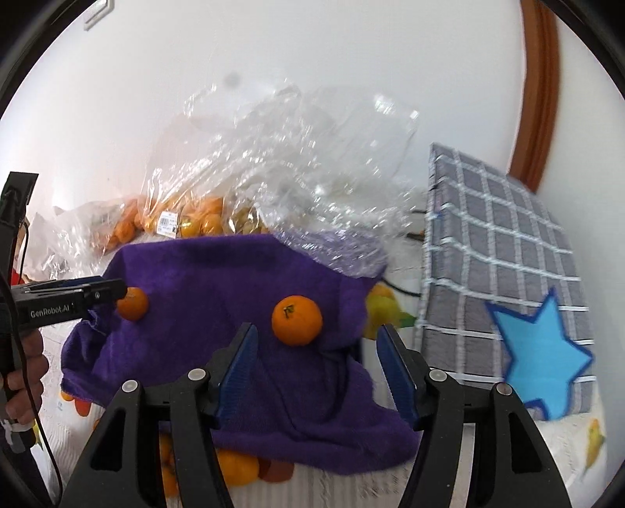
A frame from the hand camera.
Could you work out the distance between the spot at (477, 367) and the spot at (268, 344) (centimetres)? 18.4 centimetres
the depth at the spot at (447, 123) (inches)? 12.5 inches
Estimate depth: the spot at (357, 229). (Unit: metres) 0.238 metres
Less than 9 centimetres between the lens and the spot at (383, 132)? No
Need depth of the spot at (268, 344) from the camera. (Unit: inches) 8.0 inches
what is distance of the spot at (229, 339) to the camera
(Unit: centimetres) 20.9 centimetres
